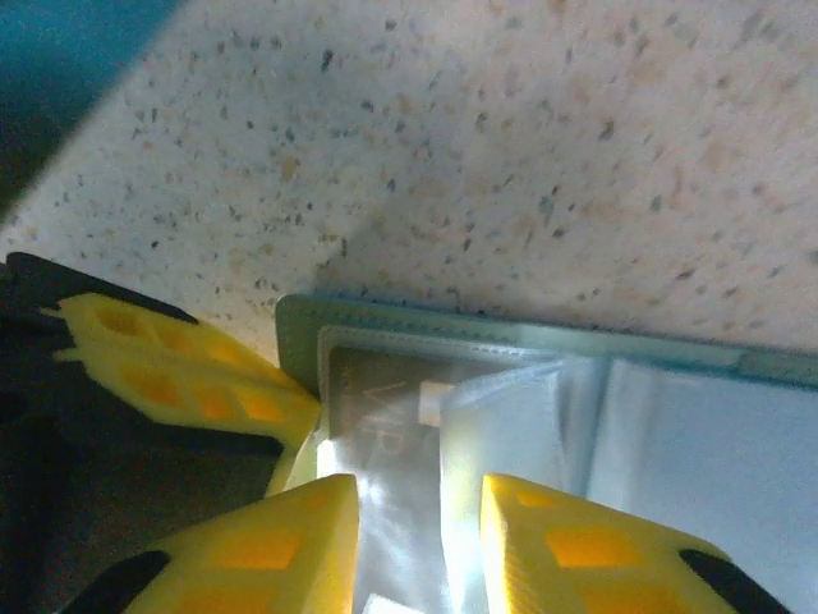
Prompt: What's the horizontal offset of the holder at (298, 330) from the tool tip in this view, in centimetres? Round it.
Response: 3 centimetres to the left

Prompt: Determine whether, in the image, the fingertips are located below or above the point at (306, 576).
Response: above

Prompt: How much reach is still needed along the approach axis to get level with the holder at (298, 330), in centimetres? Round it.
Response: approximately 4 centimetres

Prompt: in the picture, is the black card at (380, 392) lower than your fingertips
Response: no

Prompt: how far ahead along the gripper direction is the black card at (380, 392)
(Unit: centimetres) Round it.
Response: approximately 3 centimetres

